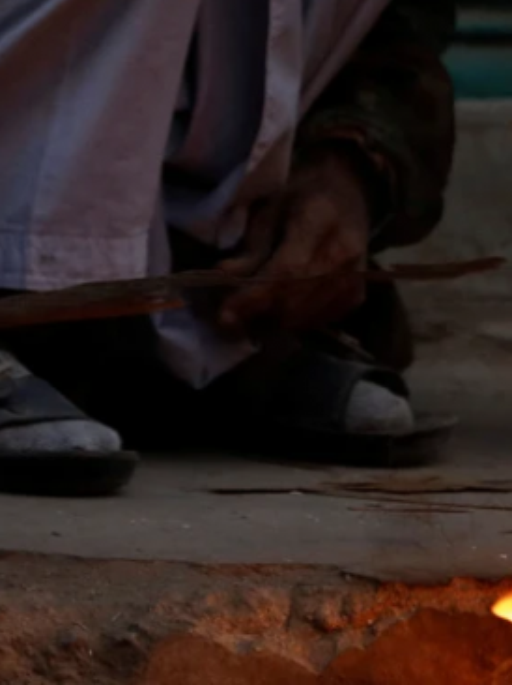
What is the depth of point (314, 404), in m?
4.214
